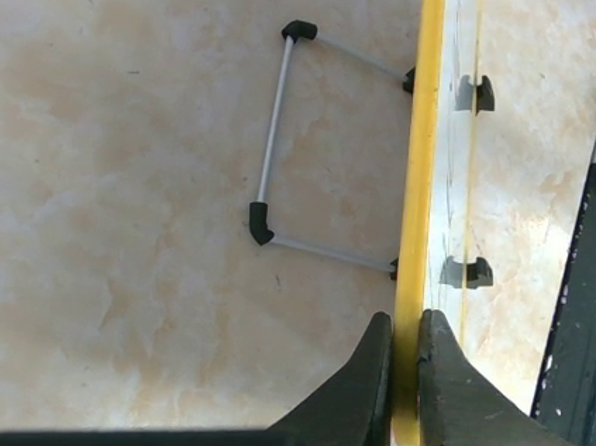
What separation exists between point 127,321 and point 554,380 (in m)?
0.330

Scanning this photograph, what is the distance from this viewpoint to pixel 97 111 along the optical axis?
35.5 cm

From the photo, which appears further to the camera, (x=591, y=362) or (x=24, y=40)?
(x=591, y=362)

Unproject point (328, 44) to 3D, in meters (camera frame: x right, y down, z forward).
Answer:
(0.023, -0.125, 0.435)

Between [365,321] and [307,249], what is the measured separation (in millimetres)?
62

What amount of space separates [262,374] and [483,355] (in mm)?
177

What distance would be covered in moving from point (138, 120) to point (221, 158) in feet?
0.163

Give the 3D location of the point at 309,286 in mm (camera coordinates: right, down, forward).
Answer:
(8, 40, 386)

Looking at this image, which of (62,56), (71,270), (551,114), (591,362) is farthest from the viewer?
(551,114)

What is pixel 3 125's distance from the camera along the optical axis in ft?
1.095

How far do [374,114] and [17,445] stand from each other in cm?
42.0

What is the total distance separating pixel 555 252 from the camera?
0.499 metres

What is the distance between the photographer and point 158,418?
33.1 centimetres

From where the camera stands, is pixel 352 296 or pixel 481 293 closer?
pixel 352 296

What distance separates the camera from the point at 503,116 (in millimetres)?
506

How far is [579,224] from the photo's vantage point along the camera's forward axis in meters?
0.520

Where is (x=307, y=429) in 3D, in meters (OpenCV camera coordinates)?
(0.001, 0.027, 0.079)

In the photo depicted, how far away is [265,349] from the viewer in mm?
365

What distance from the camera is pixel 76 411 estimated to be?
0.317 m

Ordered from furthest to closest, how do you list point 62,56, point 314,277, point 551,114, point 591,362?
point 551,114, point 591,362, point 314,277, point 62,56

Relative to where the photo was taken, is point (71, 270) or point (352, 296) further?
point (352, 296)

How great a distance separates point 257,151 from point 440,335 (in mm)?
285

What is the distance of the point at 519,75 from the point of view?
0.526m
